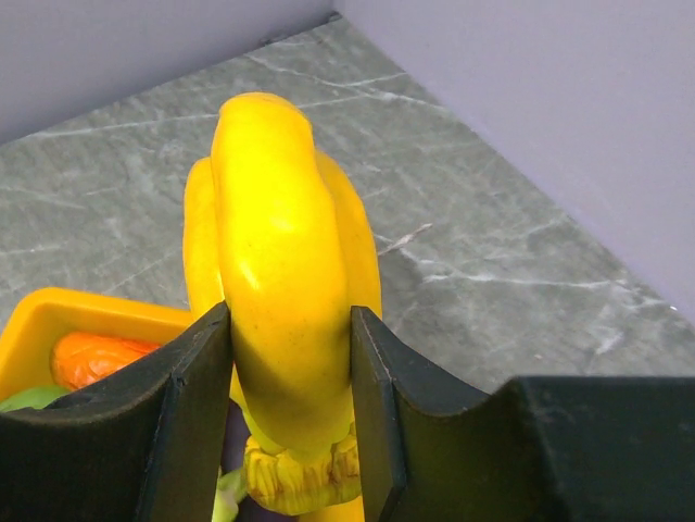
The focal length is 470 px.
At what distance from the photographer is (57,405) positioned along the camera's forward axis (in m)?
0.07

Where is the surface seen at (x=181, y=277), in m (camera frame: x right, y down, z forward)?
(-0.130, 0.013, 0.361)

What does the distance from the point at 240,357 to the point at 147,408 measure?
0.07 metres

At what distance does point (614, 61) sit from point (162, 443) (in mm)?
412

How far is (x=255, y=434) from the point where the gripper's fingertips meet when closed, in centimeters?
4.4

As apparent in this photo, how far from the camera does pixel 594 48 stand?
371 mm

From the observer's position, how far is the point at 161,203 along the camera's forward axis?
394 mm

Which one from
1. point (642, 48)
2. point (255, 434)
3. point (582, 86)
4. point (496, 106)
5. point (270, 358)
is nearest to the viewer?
point (270, 358)

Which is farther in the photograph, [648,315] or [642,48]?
[648,315]

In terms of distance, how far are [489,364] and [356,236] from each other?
0.24m

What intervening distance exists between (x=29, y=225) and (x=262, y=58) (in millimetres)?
291

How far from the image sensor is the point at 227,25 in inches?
19.63

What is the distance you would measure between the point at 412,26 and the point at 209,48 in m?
0.22

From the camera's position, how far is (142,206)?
39.0 cm

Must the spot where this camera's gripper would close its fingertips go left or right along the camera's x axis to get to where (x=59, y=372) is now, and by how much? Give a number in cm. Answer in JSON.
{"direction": "left", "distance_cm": 16.2}

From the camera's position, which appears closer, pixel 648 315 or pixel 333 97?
pixel 648 315

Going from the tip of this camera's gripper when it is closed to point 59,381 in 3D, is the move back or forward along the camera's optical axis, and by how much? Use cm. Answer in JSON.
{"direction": "forward", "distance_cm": 13.1}

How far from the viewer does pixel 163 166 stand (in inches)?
16.29

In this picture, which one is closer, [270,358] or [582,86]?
[270,358]

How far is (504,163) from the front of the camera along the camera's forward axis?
0.47m

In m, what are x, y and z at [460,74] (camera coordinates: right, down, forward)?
(0.113, -0.186, 0.478)

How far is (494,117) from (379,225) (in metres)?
0.17

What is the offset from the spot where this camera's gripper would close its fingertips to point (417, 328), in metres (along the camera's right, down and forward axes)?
(0.070, 0.034, 0.220)

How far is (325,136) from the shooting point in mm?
459

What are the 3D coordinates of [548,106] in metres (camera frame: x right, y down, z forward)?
(0.175, -0.135, 0.423)

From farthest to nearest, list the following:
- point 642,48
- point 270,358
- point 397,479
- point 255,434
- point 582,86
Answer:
point 582,86 > point 642,48 > point 255,434 > point 270,358 > point 397,479

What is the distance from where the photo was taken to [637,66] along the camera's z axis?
1.163 feet
